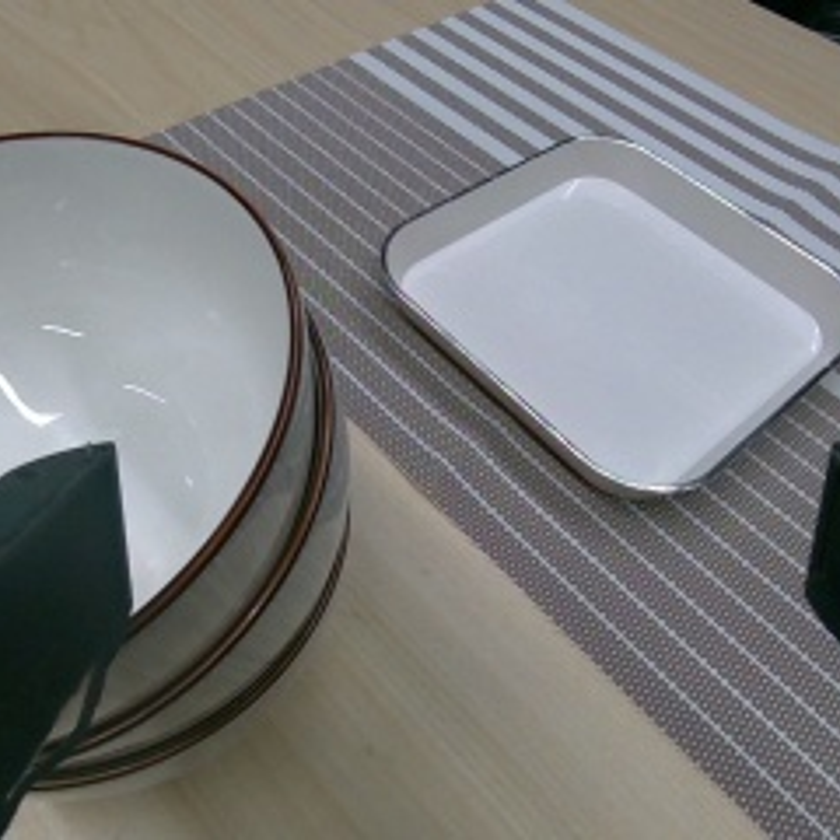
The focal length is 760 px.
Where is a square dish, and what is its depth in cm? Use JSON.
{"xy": [642, 320], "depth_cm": 30.6}
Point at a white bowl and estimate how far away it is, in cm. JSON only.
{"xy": [22, 306], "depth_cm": 16.8}
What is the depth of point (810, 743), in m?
0.215
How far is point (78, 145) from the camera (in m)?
0.148
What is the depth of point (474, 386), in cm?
28.2
